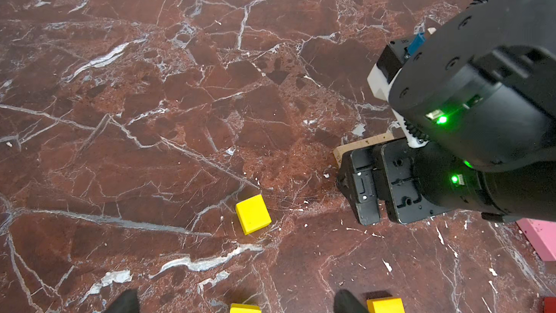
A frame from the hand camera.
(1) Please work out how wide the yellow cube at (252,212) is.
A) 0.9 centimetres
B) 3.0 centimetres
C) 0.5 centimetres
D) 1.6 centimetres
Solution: B
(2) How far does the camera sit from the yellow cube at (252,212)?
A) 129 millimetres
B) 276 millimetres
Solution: B
